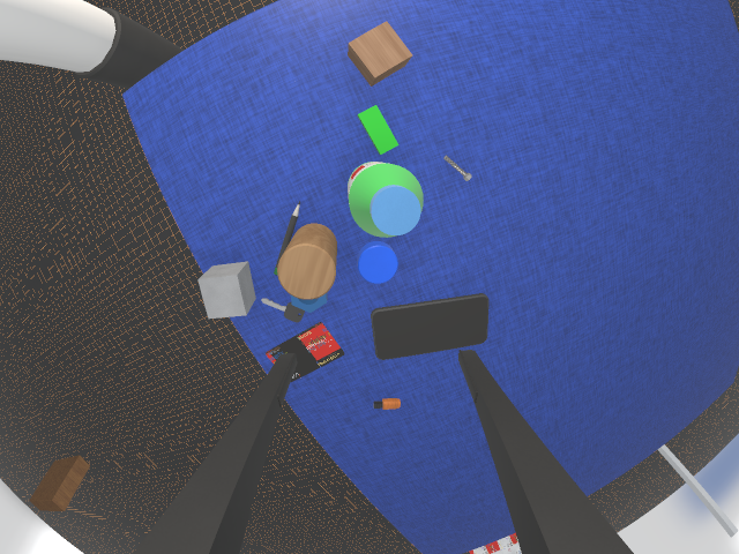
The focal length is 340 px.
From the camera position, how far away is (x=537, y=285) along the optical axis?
1.330 feet

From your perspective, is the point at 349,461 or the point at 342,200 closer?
the point at 342,200

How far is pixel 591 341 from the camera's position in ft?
1.468

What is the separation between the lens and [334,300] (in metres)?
0.391

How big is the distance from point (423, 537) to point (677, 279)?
0.729 m

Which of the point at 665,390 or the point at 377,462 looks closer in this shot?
the point at 377,462

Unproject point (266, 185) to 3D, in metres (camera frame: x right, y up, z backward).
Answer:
(-0.109, 0.096, -0.341)

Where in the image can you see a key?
(286, 309)

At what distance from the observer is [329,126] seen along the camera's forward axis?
1.069ft

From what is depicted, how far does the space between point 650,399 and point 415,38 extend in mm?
787

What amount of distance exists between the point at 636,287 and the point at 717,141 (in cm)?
33.0

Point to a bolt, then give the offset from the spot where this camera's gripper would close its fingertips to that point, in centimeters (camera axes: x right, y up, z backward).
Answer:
(458, 169), offset (9.1, 14.9, -20.1)

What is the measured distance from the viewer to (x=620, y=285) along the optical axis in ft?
1.374

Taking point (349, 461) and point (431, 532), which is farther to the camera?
point (431, 532)

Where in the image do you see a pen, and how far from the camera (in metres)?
(288, 234), 0.354 metres

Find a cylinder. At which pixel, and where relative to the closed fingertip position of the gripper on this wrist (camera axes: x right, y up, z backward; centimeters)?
(377, 262), offset (0.5, 4.9, -21.4)

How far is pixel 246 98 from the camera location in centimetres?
30.8

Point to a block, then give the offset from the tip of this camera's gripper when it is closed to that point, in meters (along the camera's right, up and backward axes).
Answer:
(378,129), offset (0.004, 0.179, -0.176)

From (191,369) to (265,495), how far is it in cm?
87.4

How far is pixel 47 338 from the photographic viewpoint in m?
1.154

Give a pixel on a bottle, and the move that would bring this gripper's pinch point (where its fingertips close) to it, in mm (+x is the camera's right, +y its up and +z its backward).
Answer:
[388,203], offset (8, 78, -58)

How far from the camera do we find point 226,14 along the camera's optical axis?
825mm

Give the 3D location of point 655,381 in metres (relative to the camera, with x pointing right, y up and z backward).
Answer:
(0.580, -0.215, -0.509)
